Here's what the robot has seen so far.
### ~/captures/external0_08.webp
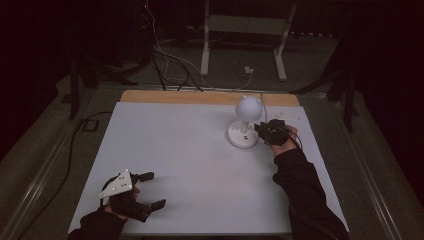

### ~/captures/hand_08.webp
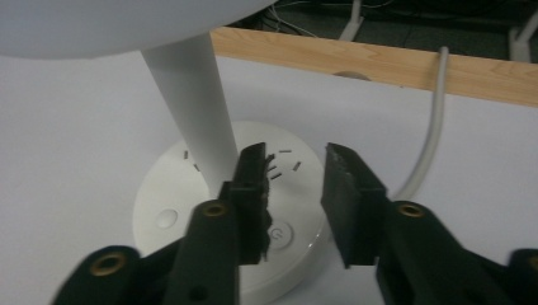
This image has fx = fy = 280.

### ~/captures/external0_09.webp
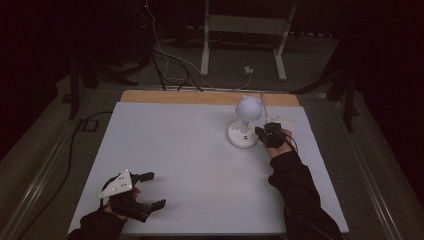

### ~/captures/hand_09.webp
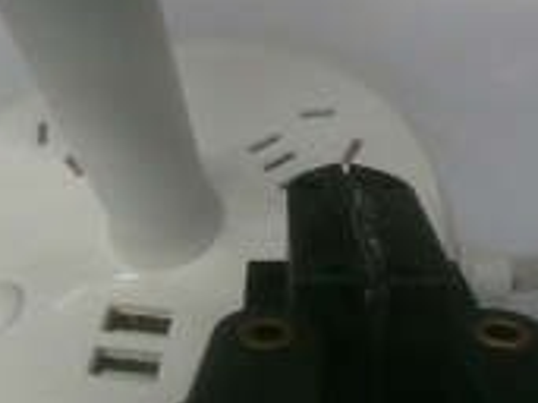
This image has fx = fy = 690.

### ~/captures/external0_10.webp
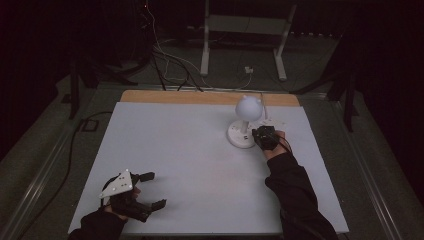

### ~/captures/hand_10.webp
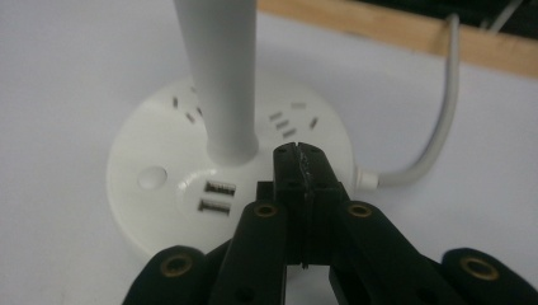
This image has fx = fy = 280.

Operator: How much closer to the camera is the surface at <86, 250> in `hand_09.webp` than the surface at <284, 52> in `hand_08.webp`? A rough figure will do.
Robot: 20 centimetres
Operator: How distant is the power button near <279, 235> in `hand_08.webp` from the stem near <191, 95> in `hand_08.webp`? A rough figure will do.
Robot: roughly 8 centimetres
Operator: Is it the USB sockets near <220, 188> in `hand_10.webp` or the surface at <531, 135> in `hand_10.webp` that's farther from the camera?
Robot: the surface at <531, 135> in `hand_10.webp`
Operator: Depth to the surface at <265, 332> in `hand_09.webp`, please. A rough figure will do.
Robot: roughly 8 centimetres
